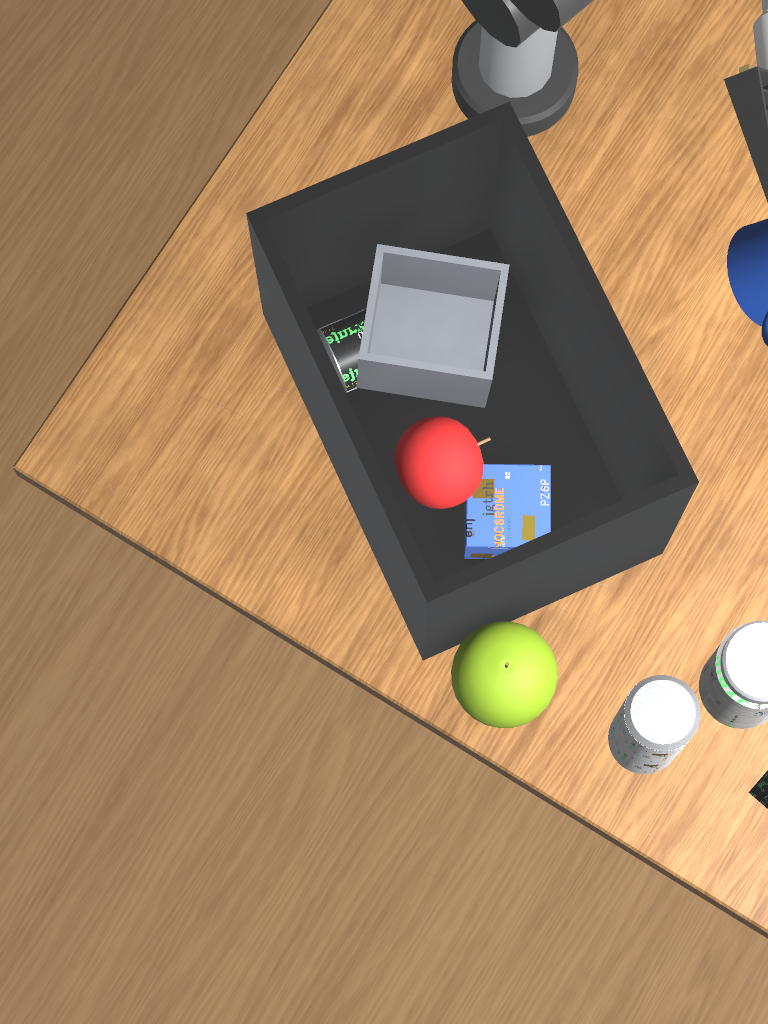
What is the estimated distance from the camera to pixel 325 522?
1.804 m

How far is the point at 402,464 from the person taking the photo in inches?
67.75

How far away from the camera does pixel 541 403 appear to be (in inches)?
71.75

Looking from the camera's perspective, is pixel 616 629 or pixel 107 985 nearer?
pixel 616 629

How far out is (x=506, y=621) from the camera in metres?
1.742

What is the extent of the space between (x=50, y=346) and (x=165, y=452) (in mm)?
1000

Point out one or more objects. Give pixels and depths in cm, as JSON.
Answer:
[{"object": "can", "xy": [654, 724], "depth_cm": 163.2}]

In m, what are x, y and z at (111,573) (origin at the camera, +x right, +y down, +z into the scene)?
(-0.313, 0.071, 2.717)

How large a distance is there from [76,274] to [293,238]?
1.159 meters

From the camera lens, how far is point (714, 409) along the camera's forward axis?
1.824m

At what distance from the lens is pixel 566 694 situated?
177.2 centimetres

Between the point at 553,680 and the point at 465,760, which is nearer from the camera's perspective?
the point at 553,680

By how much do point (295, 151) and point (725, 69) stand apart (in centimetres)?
35.0

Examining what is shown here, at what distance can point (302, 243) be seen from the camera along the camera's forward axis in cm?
170.3

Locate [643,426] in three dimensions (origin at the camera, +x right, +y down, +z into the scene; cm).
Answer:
(17.8, -5.9, 162.7)

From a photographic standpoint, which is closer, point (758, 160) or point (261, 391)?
point (758, 160)

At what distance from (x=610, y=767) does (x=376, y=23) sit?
2.046 ft

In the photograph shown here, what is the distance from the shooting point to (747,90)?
159.0 centimetres
